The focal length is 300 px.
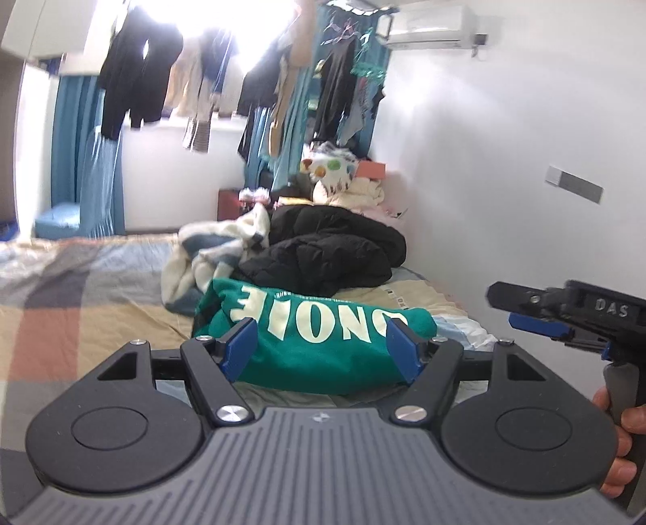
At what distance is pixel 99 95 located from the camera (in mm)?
1507

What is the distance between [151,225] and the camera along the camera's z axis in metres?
2.29

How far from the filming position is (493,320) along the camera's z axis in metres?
1.72

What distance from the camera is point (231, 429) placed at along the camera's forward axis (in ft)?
0.18

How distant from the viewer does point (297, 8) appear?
4.280 ft

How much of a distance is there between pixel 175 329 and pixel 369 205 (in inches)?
67.27

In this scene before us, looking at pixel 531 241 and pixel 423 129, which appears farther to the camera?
pixel 423 129

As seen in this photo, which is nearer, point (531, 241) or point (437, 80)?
point (531, 241)

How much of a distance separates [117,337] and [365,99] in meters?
1.93

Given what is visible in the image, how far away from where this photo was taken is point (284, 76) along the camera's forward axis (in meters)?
1.50

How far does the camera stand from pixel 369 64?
1769 millimetres

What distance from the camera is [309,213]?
42.17 inches

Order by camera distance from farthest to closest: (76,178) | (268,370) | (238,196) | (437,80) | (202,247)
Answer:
1. (238,196)
2. (437,80)
3. (76,178)
4. (202,247)
5. (268,370)

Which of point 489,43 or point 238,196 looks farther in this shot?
point 238,196

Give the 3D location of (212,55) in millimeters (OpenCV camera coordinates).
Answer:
(-649, -1194, 1409)

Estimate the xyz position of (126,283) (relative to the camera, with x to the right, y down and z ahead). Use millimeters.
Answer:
(-515, 63, 678)

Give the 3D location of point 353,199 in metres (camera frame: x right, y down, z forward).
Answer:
(0.199, -0.395, 1.983)

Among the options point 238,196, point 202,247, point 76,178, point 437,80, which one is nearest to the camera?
point 202,247

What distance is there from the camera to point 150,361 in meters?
0.08

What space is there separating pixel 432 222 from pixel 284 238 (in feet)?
4.88

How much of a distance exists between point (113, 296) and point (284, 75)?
4.812 feet

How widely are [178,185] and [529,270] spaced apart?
8.746 ft

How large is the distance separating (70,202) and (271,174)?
1.64 m
